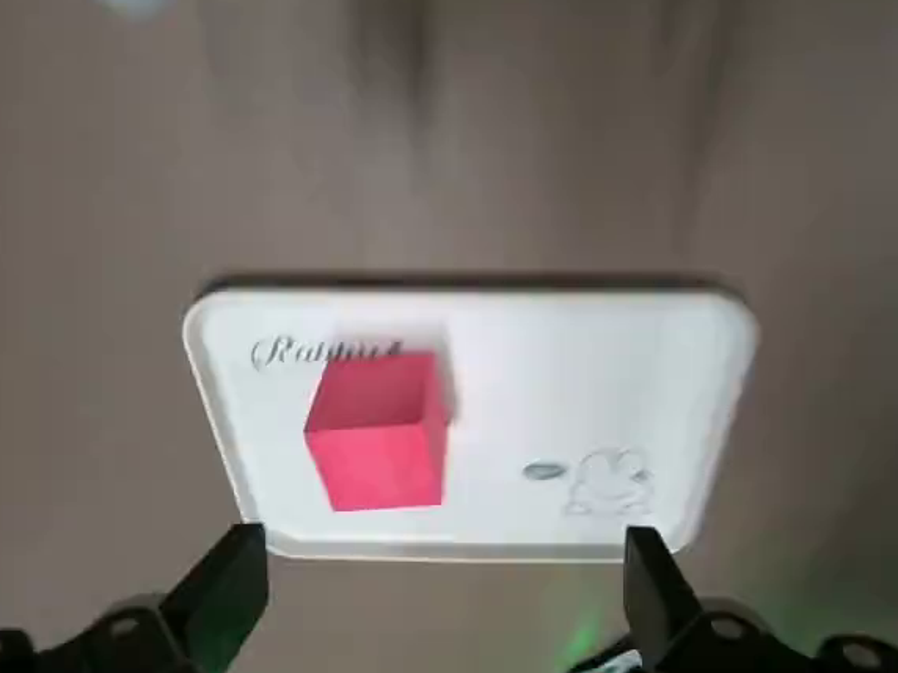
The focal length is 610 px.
The side-to-side move that centers the gripper on the red block at (375, 430) is 4.6 cm to the left.
